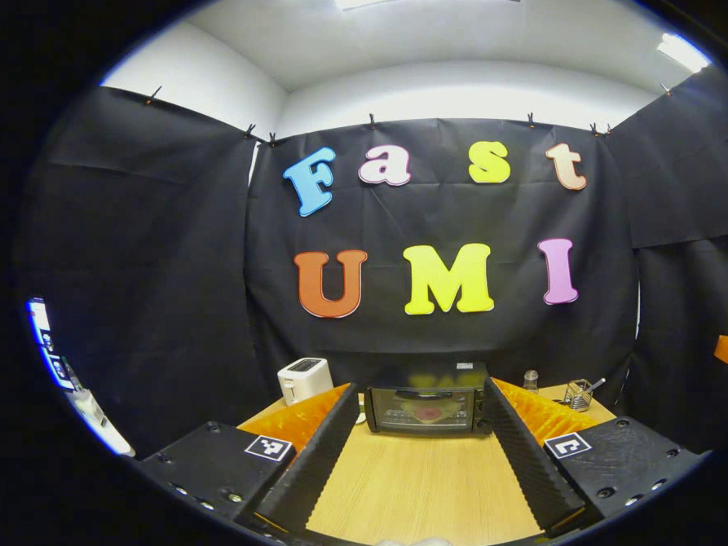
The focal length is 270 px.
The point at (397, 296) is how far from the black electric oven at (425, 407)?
52.5 centimeters
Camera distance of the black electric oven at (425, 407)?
57.5 centimeters
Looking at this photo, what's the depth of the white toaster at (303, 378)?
77.3 centimeters
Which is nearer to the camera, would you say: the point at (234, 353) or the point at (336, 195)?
the point at (234, 353)
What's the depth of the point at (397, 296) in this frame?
101.2 centimeters
